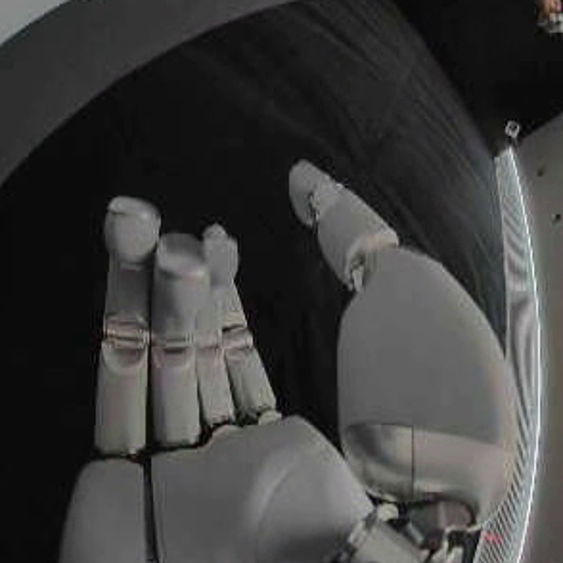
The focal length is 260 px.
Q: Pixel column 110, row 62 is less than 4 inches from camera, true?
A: no
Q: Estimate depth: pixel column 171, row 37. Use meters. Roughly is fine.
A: approximately 0.27 meters
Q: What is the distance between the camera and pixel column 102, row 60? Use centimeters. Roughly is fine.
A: approximately 19 centimeters
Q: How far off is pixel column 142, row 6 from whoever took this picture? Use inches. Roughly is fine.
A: approximately 7 inches
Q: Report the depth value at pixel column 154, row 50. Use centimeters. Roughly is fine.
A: approximately 26 centimeters
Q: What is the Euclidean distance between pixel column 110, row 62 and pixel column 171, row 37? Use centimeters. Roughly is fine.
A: approximately 10 centimeters
